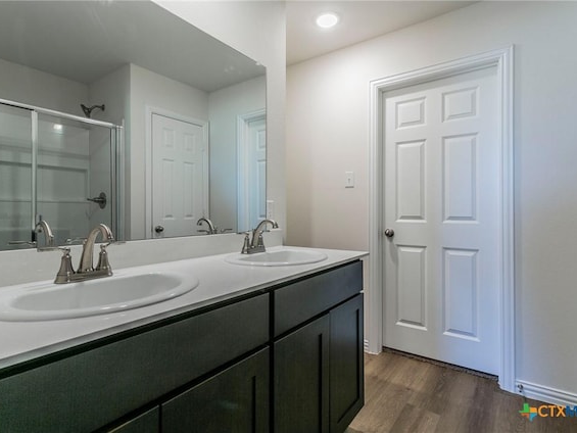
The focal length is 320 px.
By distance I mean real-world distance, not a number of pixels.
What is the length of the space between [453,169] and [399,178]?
1.14 feet

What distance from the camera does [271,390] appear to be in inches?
38.7

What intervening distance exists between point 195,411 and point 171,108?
1169 millimetres

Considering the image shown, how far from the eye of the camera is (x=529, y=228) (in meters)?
1.78

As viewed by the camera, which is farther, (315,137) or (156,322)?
(315,137)

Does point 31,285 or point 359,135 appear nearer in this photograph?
point 31,285

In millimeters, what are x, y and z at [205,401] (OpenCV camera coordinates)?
(-203, 453, 767)

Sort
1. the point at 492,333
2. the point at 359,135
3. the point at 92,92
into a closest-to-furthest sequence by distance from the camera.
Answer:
the point at 92,92
the point at 492,333
the point at 359,135

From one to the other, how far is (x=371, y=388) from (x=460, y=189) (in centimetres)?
136

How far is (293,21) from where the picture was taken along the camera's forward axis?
2.10 m

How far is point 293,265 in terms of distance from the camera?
125 centimetres

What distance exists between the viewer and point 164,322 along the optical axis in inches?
26.9

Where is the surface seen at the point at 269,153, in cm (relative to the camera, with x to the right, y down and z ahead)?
(-12, -37, 185)

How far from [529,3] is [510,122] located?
2.15 ft

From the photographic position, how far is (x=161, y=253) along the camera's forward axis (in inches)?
50.8

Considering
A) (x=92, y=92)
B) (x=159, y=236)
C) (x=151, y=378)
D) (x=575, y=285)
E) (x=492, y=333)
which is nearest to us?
(x=151, y=378)

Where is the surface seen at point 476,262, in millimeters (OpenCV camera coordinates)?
(1189, 294, 2033)

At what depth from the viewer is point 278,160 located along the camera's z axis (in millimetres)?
1929

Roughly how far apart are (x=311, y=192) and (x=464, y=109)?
1.18 meters

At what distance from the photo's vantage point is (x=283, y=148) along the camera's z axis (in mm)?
1972

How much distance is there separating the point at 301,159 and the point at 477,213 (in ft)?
4.34

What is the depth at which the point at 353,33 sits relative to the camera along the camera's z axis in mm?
2234

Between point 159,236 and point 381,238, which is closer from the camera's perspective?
point 159,236
